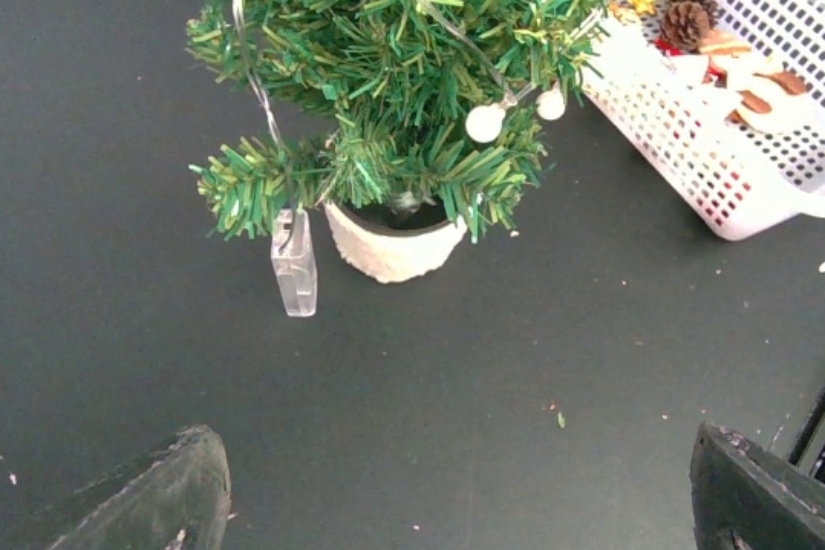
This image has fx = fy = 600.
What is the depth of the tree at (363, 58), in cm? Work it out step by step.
Real size: about 16.7 cm
Endpoints: (198, 58), (586, 58)
Size in pixels = 586 - 198 = 388 px
Distance from the camera = focal length * real size / size in pixels = 600 * 16.7 / 388 = 25.8 cm
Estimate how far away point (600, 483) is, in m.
0.36
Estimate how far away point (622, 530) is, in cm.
35.2
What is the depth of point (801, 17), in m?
0.55
